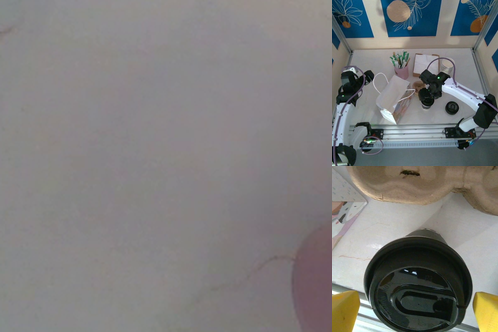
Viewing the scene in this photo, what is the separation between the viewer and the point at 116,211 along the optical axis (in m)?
0.365

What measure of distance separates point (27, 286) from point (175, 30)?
0.205m

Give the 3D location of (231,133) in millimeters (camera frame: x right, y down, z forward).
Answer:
(43, -21, 425)

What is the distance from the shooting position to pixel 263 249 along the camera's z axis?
397 mm

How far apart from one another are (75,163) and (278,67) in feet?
0.600

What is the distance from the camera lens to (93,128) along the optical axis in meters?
0.382

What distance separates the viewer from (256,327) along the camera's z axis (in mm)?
372

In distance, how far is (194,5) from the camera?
1.513 ft

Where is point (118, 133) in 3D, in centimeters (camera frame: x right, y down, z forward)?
(-2.8, -1.9, 38.8)

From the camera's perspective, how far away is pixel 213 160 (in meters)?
0.410

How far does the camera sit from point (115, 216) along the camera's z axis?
36.4 cm

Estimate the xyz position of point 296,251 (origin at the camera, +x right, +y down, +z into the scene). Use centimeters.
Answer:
(8.2, 5.3, 40.7)

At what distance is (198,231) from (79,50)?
13.2cm

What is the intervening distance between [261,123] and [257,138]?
13 millimetres

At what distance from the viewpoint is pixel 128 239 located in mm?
361

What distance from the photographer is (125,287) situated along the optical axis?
347mm

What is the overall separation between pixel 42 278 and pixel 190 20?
214 mm

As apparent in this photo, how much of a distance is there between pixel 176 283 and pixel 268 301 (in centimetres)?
6.0
